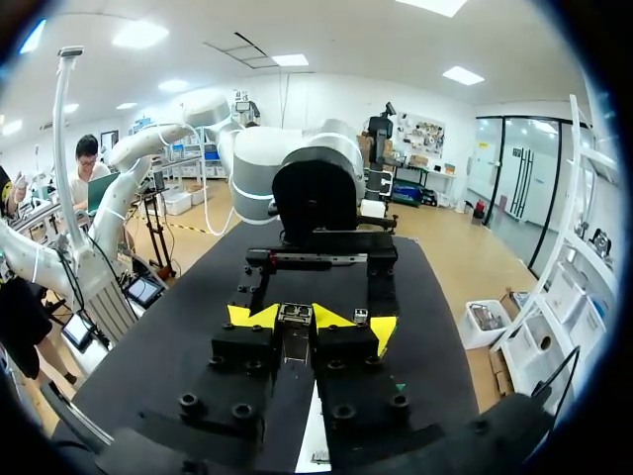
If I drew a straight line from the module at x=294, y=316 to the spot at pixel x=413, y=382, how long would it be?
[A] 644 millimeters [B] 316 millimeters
B
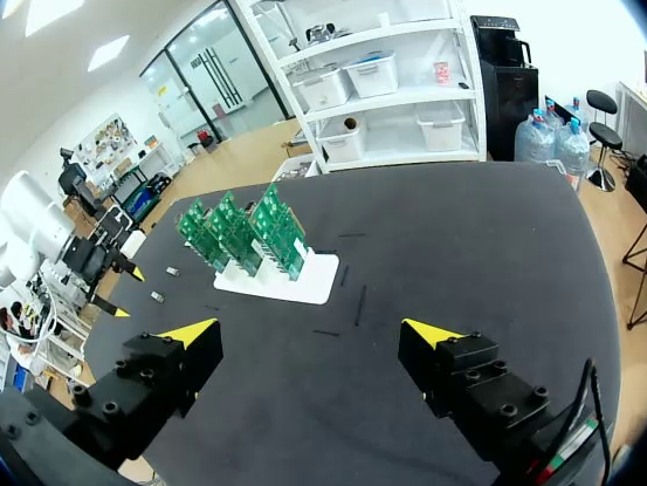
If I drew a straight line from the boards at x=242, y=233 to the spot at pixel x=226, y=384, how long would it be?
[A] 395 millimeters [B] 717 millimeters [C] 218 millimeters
C
